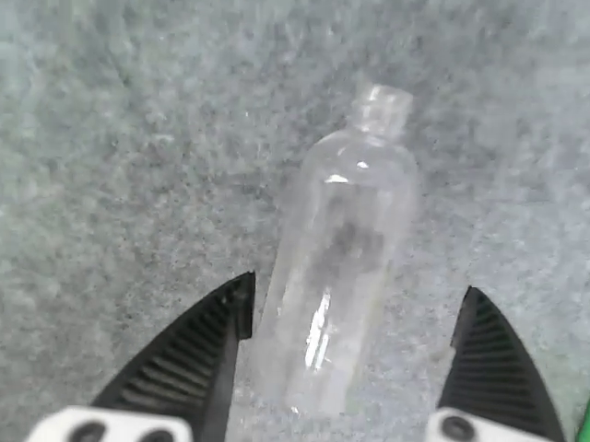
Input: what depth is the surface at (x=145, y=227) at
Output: 14.7 centimeters.
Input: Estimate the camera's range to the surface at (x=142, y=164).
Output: 14.2 centimeters.
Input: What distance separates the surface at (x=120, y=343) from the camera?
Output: 15.7 centimeters.
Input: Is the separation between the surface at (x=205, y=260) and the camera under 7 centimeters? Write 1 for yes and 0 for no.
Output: 0
